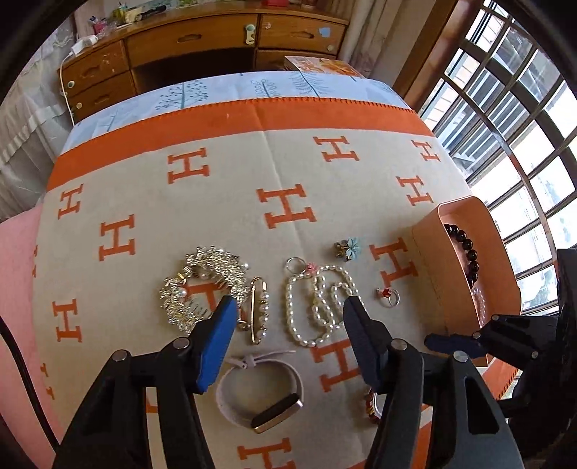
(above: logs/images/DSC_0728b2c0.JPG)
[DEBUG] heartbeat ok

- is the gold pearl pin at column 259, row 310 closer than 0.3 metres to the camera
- Yes
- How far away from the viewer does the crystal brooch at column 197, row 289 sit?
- I'd say 0.167 metres.
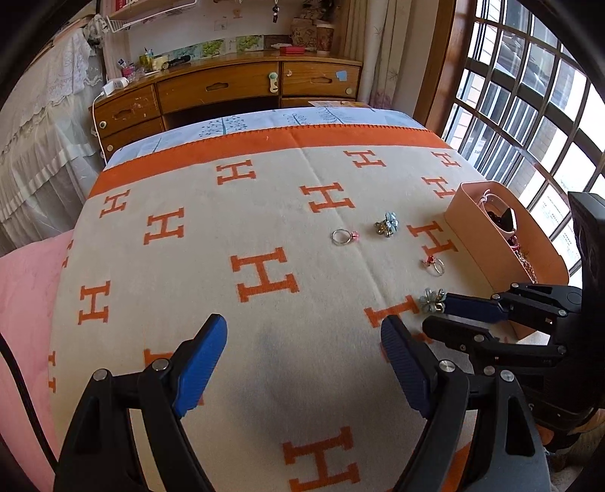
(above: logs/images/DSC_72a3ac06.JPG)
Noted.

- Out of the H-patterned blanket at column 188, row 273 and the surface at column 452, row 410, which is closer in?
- The surface at column 452, row 410 is in front.
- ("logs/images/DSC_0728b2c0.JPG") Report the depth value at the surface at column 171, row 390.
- Looks like 0.051 metres.
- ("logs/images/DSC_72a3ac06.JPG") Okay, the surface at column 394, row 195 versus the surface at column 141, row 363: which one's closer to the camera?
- That would be the surface at column 141, row 363.
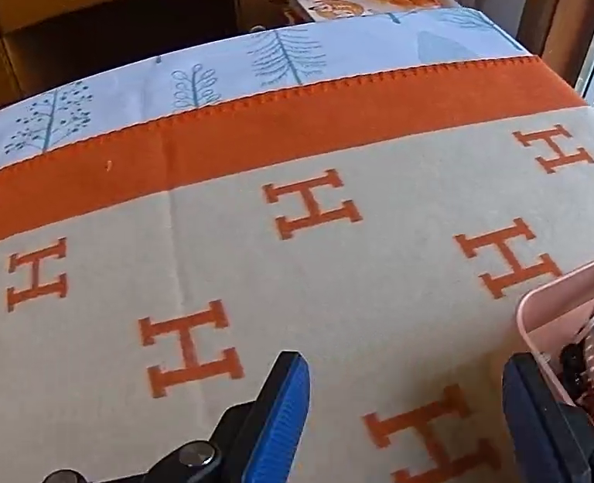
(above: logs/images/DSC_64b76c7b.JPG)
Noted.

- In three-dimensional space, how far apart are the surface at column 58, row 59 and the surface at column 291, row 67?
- Just about 0.780 metres.
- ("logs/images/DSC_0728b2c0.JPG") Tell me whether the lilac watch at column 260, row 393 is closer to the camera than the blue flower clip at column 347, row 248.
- Yes
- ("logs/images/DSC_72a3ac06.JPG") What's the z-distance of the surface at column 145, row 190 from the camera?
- Around 0.241 metres.
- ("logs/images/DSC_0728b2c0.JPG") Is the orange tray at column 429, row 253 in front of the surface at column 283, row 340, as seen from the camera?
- No
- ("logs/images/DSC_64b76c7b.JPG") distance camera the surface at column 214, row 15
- Estimated at 0.872 metres.
